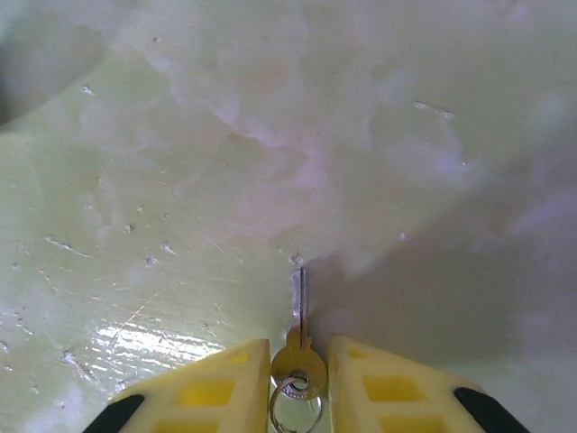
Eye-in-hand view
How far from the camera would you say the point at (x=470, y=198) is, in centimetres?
9.2 centimetres
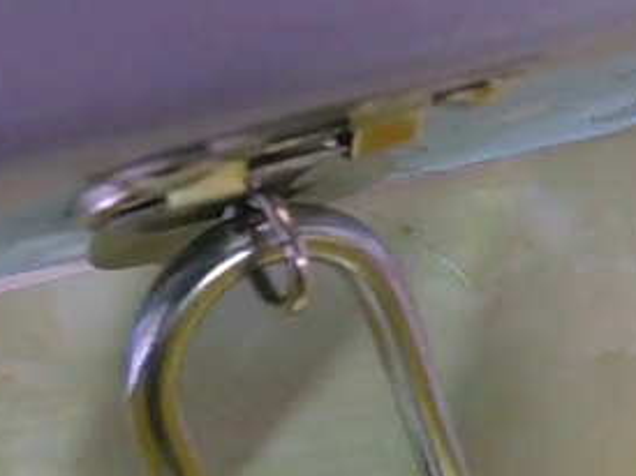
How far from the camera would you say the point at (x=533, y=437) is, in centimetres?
11.3 centimetres
